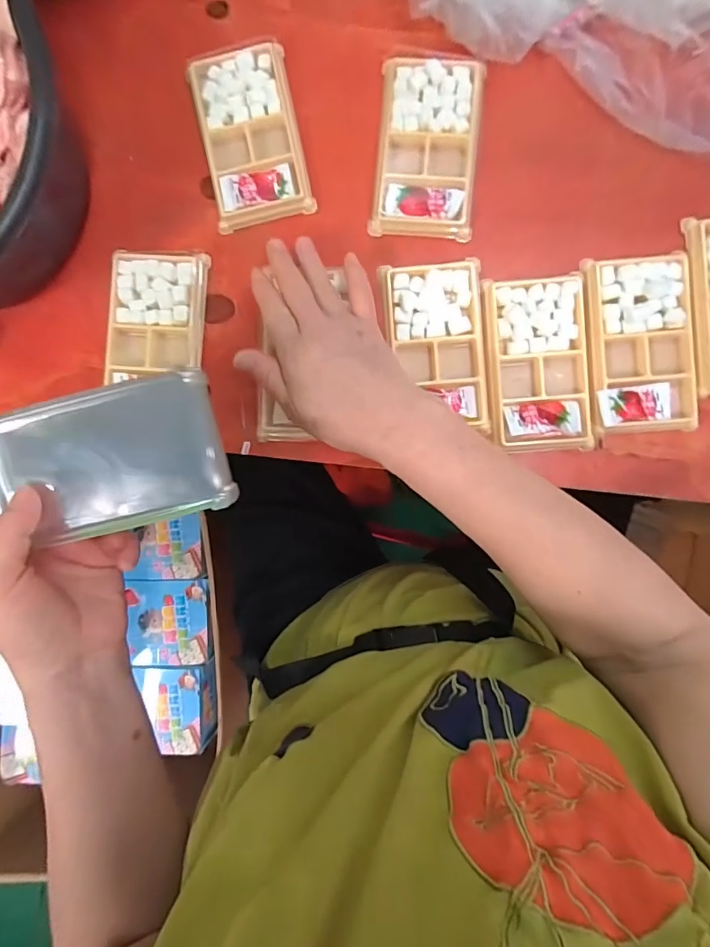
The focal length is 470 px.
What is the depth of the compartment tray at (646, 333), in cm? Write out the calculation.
Edge pixels: (634, 258), (650, 431)
Real span ≈ 13.4 cm
Apparent span = √((650 − 634)² + (431 − 258)²) = 174 px
Depth = focal length × real span / apparent span = 470 × 13.4 / 174 = 36.2 cm
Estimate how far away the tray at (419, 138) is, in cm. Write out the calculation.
Edge pixels: (435, 58), (419, 236)
Real span ≈ 14.1 cm
Apparent span = √((435 − 419)² + (236 − 58)²) = 179 px
Depth = focal length × real span / apparent span = 470 × 14.1 / 179 = 37.0 cm
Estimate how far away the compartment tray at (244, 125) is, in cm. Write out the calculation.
Edge pixels: (230, 49), (268, 222)
Real span ≈ 14.2 cm
Apparent span = √((268 − 230)² + (222 − 49)²) = 177 px
Depth = focal length × real span / apparent span = 470 × 14.2 / 177 = 37.7 cm
